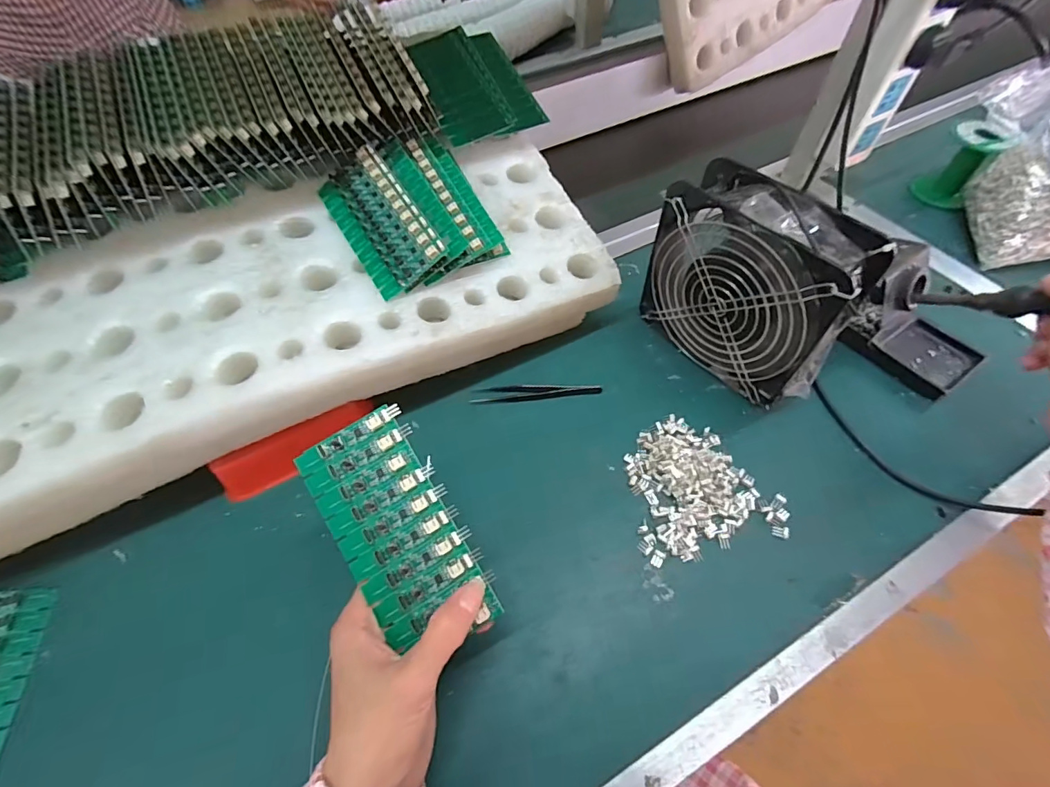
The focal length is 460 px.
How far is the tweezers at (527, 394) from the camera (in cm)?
41.0
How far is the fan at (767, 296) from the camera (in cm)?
36.7
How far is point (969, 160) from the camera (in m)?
0.487
